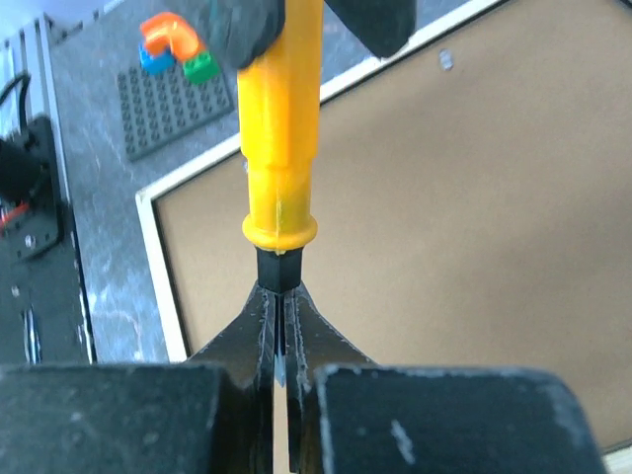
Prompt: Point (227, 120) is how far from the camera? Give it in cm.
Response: 42.5 cm

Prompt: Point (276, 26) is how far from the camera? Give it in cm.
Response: 7.3 cm

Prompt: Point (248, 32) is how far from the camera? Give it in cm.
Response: 7.3 cm

